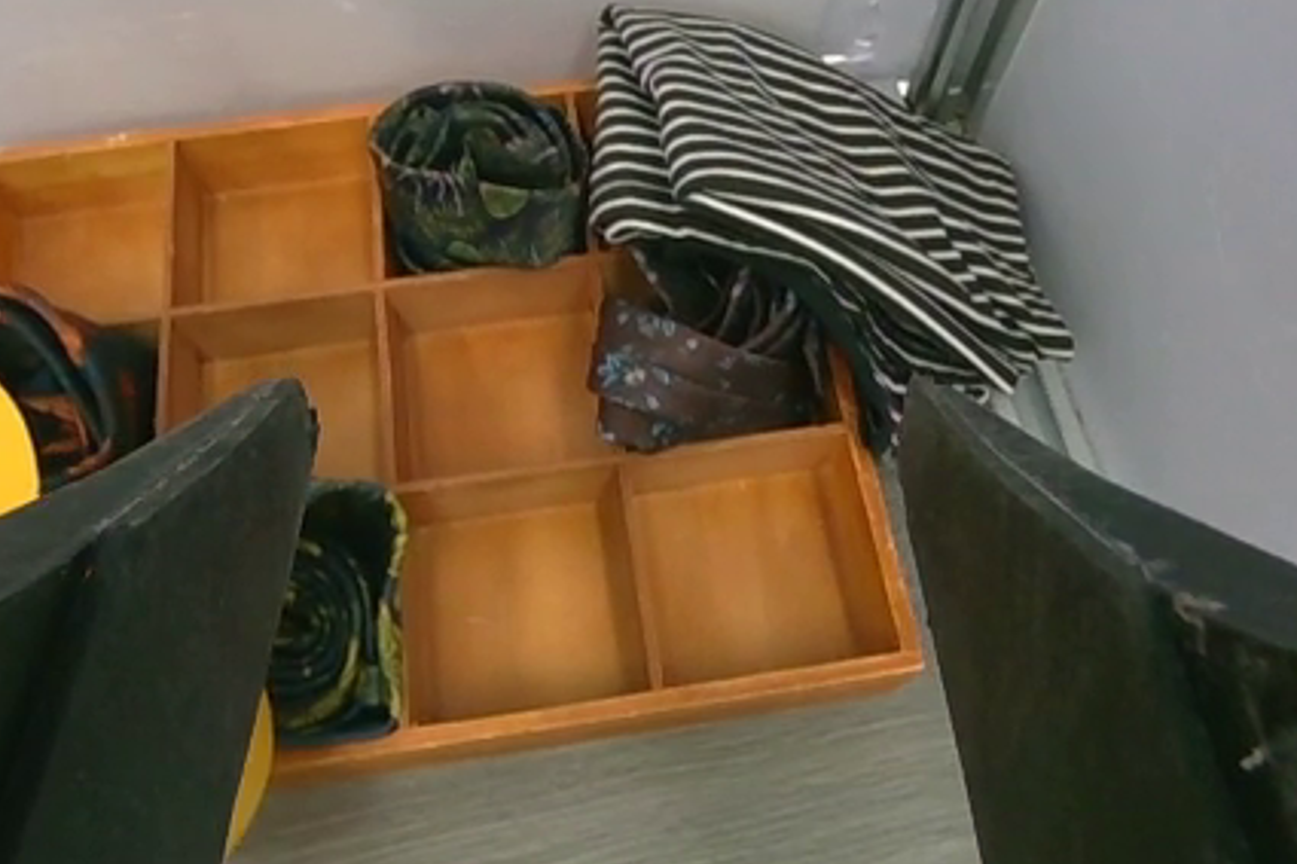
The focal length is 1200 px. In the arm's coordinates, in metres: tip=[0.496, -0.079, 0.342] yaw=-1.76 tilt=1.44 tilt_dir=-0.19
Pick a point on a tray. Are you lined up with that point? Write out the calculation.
Tray: at (596, 587)
Going straight down, the gripper lands at: (598, 802)
Gap right in the picture ≈ -0.001 m
Gap up in the picture ≈ 0.074 m
Picture right, in the arm's axes = (cos(yaw), sin(yaw)) = (cos(-1.76), sin(-1.76)) = (-0.188, -0.982)
Picture up, in the arm's axes = (-sin(yaw), cos(yaw)) = (0.982, -0.188)
Move = gap right * picture right + gap up * picture up = -0.001 * (-0.188, -0.982) + 0.074 * (0.982, -0.188) = (0.073, -0.013) m
Target = tip + move = (0.496, -0.079) + (0.073, -0.013) = (0.569, -0.092) m
Length of the move = sqrt(0.073^2 + (-0.013)^2) = 0.074 m
Lined up (within 0.02 m)? 0.074 >= 0.02, so no
